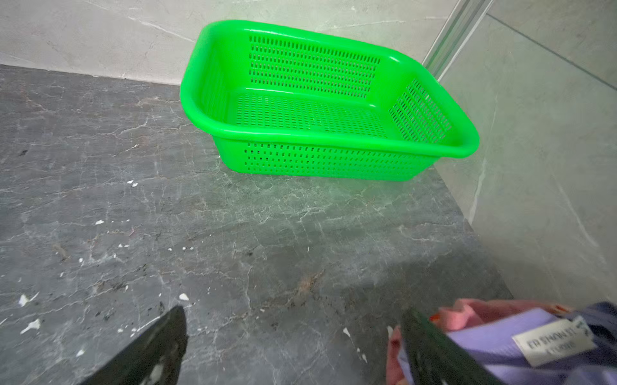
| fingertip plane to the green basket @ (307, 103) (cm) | 38.2 |
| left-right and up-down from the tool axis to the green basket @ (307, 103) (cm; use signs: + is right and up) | 2.6, 4.4 |
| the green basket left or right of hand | right |
